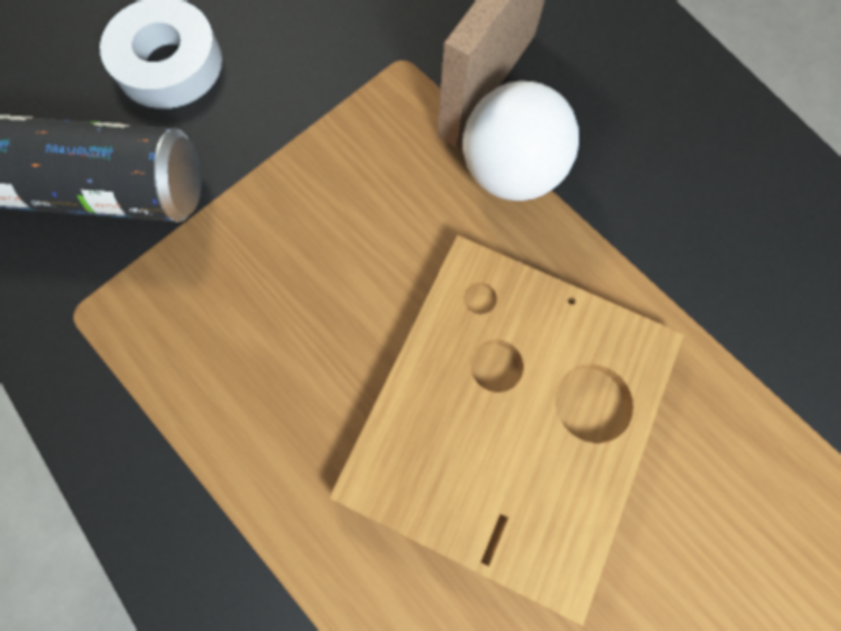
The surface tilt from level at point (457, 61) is 90 deg.
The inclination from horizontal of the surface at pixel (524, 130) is 23 deg.
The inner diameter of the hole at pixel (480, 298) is 1.9cm.
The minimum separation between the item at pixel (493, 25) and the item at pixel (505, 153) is 0.5cm.
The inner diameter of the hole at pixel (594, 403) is 4.3cm.
